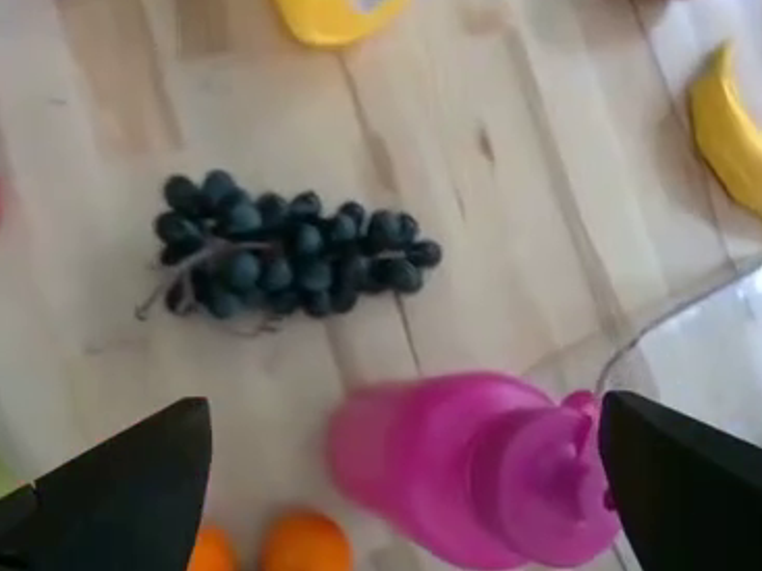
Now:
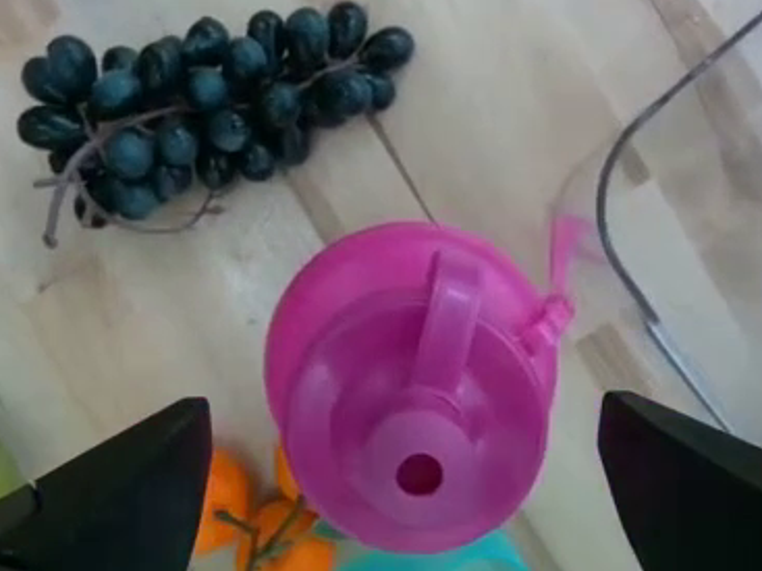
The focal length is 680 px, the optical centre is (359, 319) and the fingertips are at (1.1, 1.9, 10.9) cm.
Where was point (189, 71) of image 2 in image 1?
[298, 224]
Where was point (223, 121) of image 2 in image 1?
[313, 268]
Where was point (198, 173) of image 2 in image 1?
[269, 298]
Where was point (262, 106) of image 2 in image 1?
[343, 266]
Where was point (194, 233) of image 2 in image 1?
[245, 342]
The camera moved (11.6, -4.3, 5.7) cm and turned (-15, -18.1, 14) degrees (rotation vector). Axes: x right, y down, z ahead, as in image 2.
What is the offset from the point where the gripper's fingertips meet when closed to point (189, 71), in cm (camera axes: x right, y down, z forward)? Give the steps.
Match in image 1: (298, 224)
Lens distortion: small
Corrected for the turn = (298, 224) rotated by (15, 18.1, -14) degrees = (471, 20)
Shift in x = 471 − 189 = 282 px
Pixels from centre = 471 − 359 = 112 px
Depth = (focal length × move right − pixels from centre × move ahead) / shift = (680 × 11.6 − 112 × 5.7) / 282 = (7888 − 638.4) / 282 = 7249.6 / 282 = 25.7 cm
Right of the camera = (x − centre x) × depth / focal length = (189 − 359) × 25.7 / 680 = -6.4 cm
Down from the camera = (y − centre y) × depth / focal length = (71 − 319) × 25.7 / 680 = -9.4 cm
Offset = (right, down, depth) − fingertips = (-6.4, -9.4, 25.7) − (1.1, 1.9, 10.9) = (-7.5, -11.3, 14.8) cm
Between the fingers? no
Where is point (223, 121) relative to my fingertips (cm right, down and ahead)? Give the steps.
Match in image 1: (313, 268)
Lens distortion: small
Corrected for the turn = (313, 268) rotated by (15, 18.1, -14) degrees = (499, 64)
Shift in x = 499 − 223 = 276 px
Pixels from centre = 499 − 359 = 140 px
Depth = (focal length × move right − pixels from centre × move ahead) / shift = (680 × 11.6 − 140 × 5.7) / 276 = (7888 − 798) / 276 = 7090 / 276 = 25.7 cm
Right of the camera = (x − centre x) × depth / focal length = (223 − 359) × 25.7 / 680 = -5.1 cm
Down from the camera = (y − centre y) × depth / focal length = (121 − 319) × 25.7 / 680 = -7.5 cm
Offset = (right, down, depth) − fingertips = (-5.1, -7.5, 25.7) − (1.1, 1.9, 10.9) = (-6.2, -9.4, 14.8) cm
Between the fingers? no
